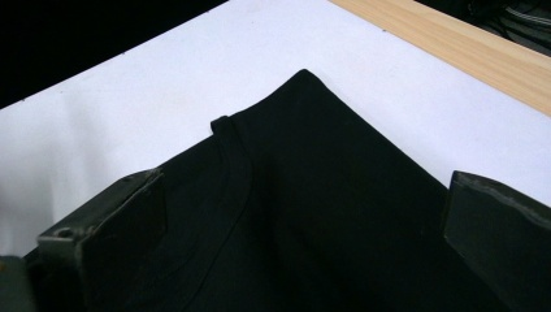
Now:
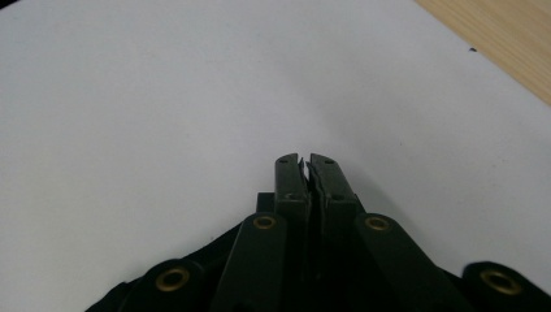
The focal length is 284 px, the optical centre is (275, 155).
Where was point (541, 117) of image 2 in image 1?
[413, 51]
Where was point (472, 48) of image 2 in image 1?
[383, 30]
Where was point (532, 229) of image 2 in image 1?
[407, 87]
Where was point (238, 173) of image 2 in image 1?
[274, 83]
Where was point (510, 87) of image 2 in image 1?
[400, 42]
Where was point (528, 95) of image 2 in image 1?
[408, 44]
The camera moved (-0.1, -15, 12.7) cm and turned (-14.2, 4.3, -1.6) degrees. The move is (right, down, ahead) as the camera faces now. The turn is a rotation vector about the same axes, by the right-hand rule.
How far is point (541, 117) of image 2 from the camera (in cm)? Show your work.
Same point in image 1: (413, 51)
Lens distortion: small
Without the rotation = (413, 51) rotated by (14.2, -4.3, 1.6) degrees = (408, -29)
Parallax in y = -29 - 117 = -146 px
Pixels from centre = -29 - 155 = -184 px
Depth = (focal length * move down - pixels from centre * move ahead) / parallax = (284 * (-15) - (-184) * 12.7) / (-146) = (-4260 - (-2336.8)) / (-146) = -1923.2 / (-146) = 13.2 cm
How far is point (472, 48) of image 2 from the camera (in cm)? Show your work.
Same point in image 1: (383, 30)
Lens distortion: small
Without the rotation = (383, 30) rotated by (14.2, -4.3, 1.6) degrees = (379, -58)
Parallax in y = -58 - 48 = -106 px
Pixels from centre = -58 - 155 = -213 px
Depth = (focal length * move down - pixels from centre * move ahead) / parallax = (284 * (-15) - (-213) * 12.7) / (-106) = (-4260 - (-2705.1)) / (-106) = -1554.9 / (-106) = 14.7 cm
